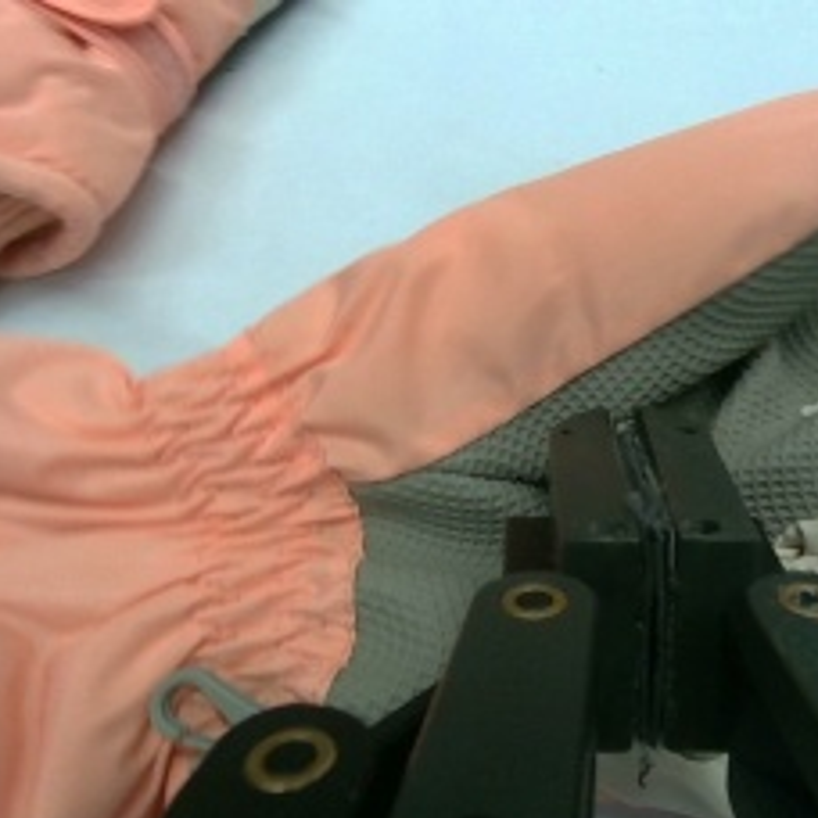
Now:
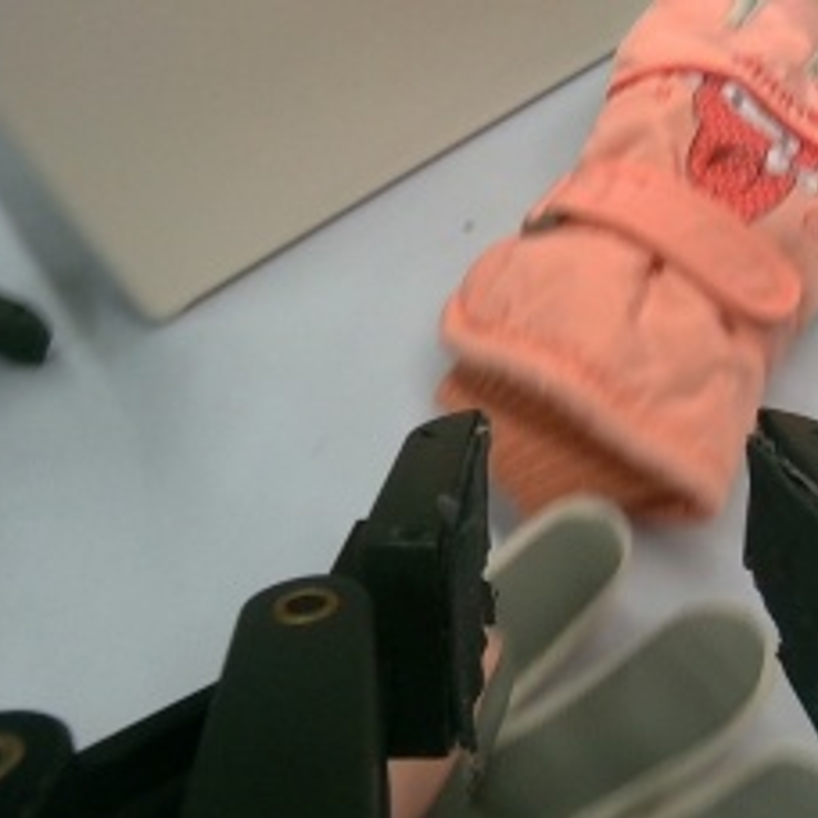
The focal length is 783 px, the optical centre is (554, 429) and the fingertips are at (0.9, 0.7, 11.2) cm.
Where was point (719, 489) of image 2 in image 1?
[68, 190]
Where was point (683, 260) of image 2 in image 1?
out of view
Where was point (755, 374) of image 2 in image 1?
[121, 85]
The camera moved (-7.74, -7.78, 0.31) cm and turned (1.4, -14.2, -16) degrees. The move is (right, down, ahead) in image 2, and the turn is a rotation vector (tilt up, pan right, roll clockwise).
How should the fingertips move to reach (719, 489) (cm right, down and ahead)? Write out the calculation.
Same point in image 1: (68, 190)
Lens distortion: small
Corrected for the turn = (68, 190) rotated by (-1.4, 14.2, 16) degrees = (375, 147)
Shift in x = 375 - 719 = -344 px
Pixels from centre = 375 - 554 = -179 px
Depth = (focal length * move right - pixels from centre * move ahead) / shift = (783 * (-7.74) - (-179) * 0.31) / (-344) = (-6060.42 - (-55.49)) / (-344) = -6004.93 / (-344) = 17.5 cm
Right of the camera = (x - centre x) * depth / focal length = (719 - 554) * 17.5 / 783 = 3.7 cm
Down from the camera = (y - centre y) * depth / focal length = (489 - 429) * 17.5 / 783 = 1.3 cm
Offset = (right, down, depth) - fingertips = (3.7, 1.3, 17.5) - (0.9, 0.7, 11.2) = (2.8, 0.6, 6.3) cm
Is that point where the fingertips would close? no
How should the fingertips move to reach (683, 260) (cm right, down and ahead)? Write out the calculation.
Same point in image 1: out of view, so can't triangulate
Depth: about 18.7 cm
Right of the camera = (x - centre x) * depth / focal length = (683 - 554) * 18.7 / 783 = 3.1 cm
Down from the camera = (y - centre y) * depth / focal length = (260 - 429) * 18.7 / 783 = -4.0 cm
Offset = (right, down, depth) - fingertips = (3.1, -4.0, 18.7) - (0.9, 0.7, 11.2) = (2.2, -4.7, 7.5) cm
Is that point where the fingertips would close? no
